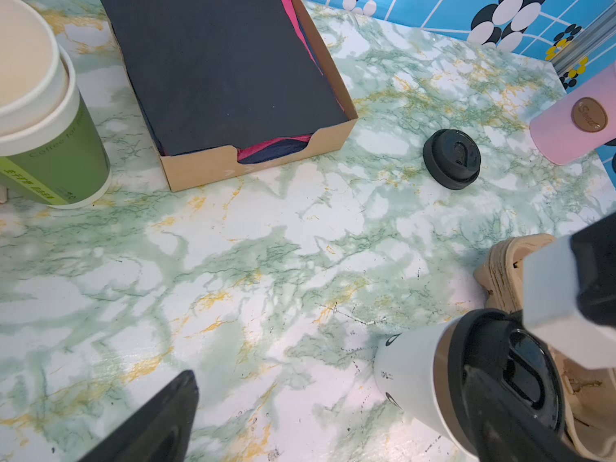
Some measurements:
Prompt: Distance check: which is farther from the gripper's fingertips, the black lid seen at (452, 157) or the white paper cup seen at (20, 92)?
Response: The black lid

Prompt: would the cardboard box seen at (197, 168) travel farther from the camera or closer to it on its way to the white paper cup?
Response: Closer

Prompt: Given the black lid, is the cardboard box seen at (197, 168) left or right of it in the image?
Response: Left

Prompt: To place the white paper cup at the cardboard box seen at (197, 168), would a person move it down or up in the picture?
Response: Down

